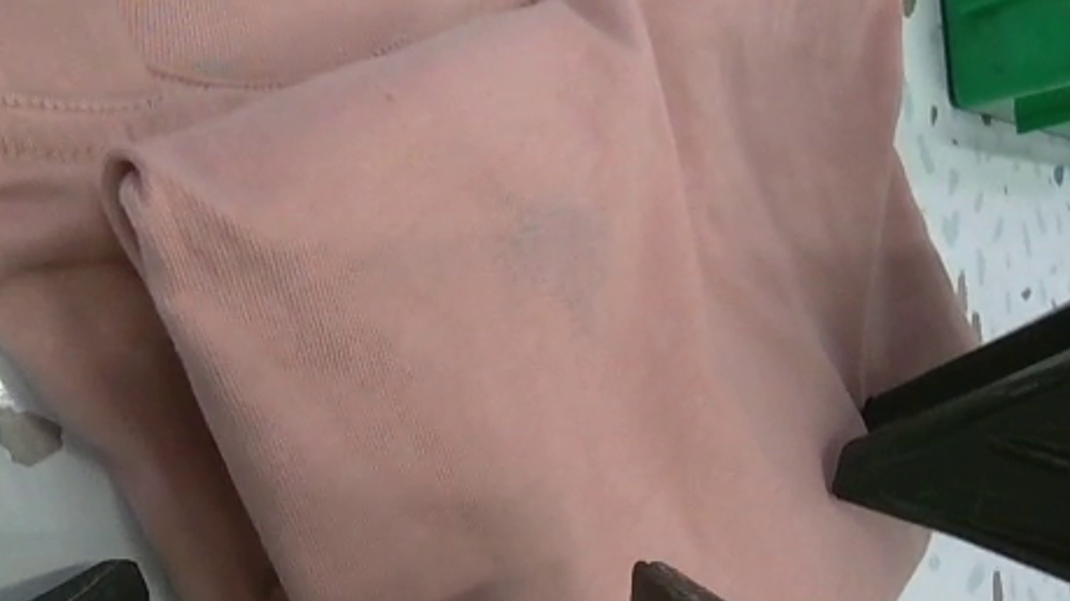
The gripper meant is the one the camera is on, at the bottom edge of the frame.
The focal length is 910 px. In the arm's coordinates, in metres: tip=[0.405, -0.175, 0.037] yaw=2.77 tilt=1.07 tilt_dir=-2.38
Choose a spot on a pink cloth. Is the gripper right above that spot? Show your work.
Pink cloth: pixel (528, 303)
Spot straight below the gripper: (382, 583)
Error right in the picture ≈ 0.024 m
Error up in the picture ≈ 0.048 m
Picture right, in the arm's axes = (cos(yaw), sin(yaw)) = (cos(2.77), sin(2.77)) = (-0.932, 0.363)
Picture up, in the arm's axes = (-sin(yaw), cos(yaw)) = (-0.363, -0.932)
Move = error right × picture right + error up × picture up = 0.024 × (-0.932, 0.363) + 0.048 × (-0.363, -0.932) = (-0.040, -0.036) m
Target = tip + move = (0.405, -0.175) + (-0.040, -0.036) = (0.365, -0.211) m
Distance to move = √((-0.040)² + (-0.036)²) = 0.054 m
Lined up (within 0.02 m)? 0.054 ≥ 0.02, so no
